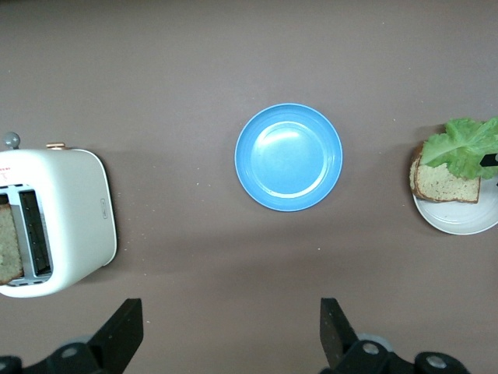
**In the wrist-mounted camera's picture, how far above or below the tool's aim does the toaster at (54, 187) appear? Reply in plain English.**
The toaster at (54, 187) is 0.042 m up.

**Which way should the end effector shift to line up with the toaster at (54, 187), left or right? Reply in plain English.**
The answer is left.

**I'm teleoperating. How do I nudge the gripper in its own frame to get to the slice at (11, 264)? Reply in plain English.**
Shift 0.333 m left, 0.066 m down and 0.256 m forward.

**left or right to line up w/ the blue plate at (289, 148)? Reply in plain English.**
Right, I think.

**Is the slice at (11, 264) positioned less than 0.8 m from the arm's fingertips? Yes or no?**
Yes.

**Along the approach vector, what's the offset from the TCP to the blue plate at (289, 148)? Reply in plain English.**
0.419 m more.

